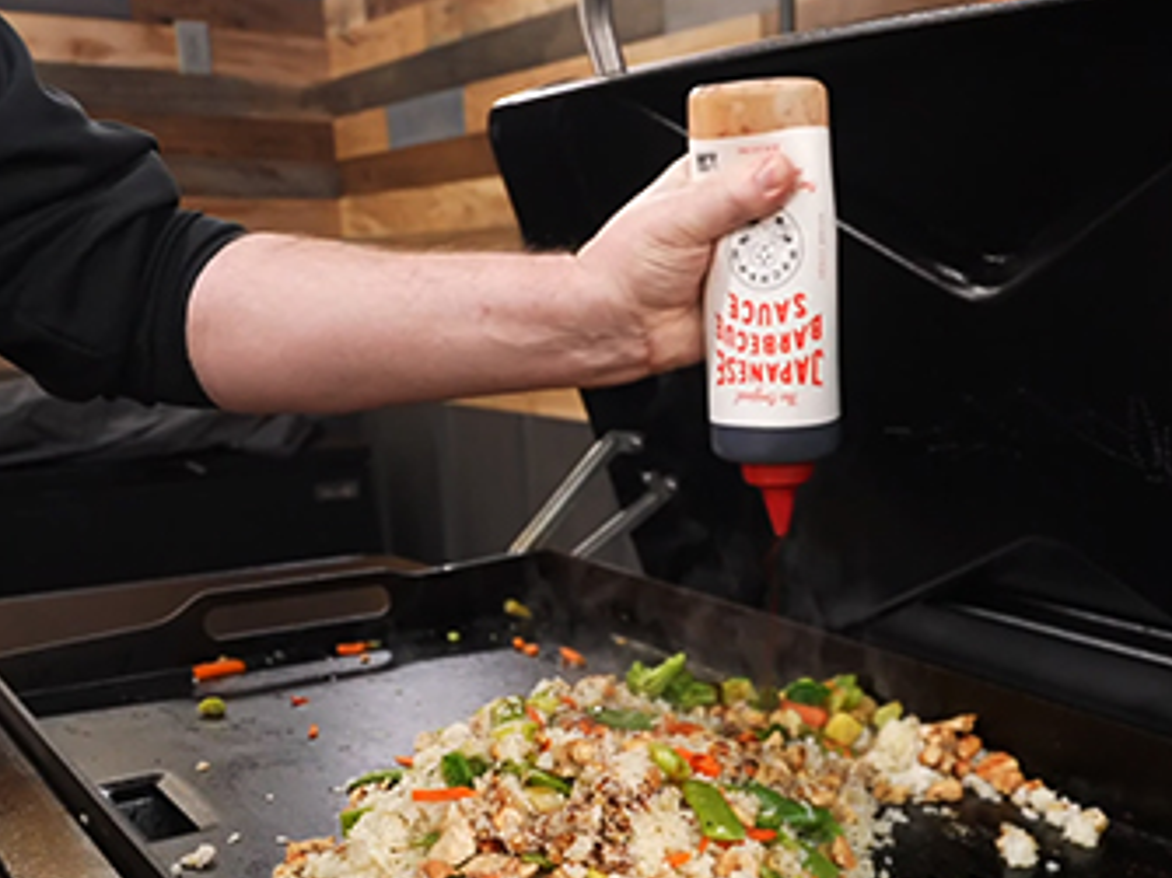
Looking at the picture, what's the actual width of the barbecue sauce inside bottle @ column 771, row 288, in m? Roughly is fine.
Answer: Something like 0.06 m.
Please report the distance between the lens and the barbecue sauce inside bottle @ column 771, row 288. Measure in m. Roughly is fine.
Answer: About 0.83 m from the camera.
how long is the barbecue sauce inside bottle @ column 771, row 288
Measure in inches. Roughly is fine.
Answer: around 9 in
